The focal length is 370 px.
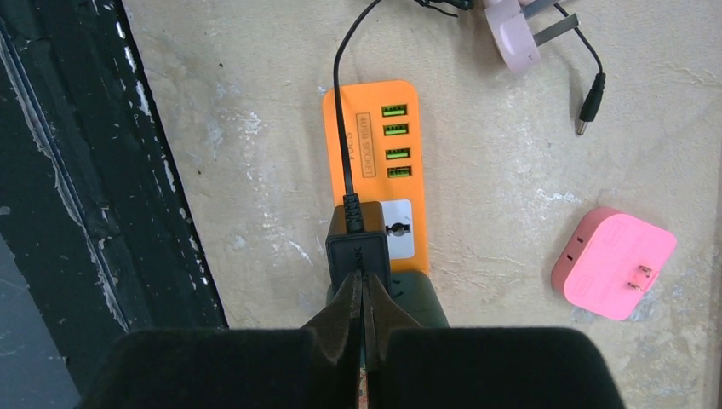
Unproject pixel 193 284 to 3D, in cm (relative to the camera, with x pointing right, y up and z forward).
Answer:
(-11.5, -4.9, 24.2)

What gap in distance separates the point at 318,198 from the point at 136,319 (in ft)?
0.486

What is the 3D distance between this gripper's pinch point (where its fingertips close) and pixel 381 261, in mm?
12

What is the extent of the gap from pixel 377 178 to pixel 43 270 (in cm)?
22.1

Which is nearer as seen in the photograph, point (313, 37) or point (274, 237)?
point (313, 37)

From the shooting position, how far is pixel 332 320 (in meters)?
0.088

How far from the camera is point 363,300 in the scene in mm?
105

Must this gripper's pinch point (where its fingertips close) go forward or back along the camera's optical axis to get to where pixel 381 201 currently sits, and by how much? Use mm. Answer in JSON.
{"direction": "forward", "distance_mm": 50}

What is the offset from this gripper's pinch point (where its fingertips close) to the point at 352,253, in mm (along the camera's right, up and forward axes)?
(-5, 8, 7)

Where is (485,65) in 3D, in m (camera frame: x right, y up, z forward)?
(0.067, 0.082, 0.210)

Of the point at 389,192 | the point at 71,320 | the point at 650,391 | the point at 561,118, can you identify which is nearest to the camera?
the point at 389,192

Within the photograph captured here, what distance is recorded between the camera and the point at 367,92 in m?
0.184

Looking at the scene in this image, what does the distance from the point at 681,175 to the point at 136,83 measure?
0.332 meters

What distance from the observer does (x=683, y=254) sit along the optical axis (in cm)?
24.3

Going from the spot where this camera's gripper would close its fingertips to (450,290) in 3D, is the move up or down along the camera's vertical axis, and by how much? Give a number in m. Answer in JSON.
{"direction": "down", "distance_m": 0.028}

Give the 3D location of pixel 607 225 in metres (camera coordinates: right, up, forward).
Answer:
(0.144, -0.009, 0.220)

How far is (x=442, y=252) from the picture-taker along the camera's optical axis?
24.1cm

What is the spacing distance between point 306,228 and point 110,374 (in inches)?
8.03

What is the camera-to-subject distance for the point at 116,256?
233 millimetres

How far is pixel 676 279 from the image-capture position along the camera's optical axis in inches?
9.74

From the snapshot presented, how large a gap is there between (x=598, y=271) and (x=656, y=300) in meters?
0.066

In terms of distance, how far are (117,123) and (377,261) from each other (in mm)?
175

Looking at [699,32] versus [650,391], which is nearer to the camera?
[699,32]

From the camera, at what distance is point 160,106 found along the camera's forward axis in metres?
0.214

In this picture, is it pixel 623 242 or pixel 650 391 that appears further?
pixel 650 391

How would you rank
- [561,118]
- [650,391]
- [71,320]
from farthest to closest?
[650,391], [71,320], [561,118]

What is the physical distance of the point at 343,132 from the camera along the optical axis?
176mm
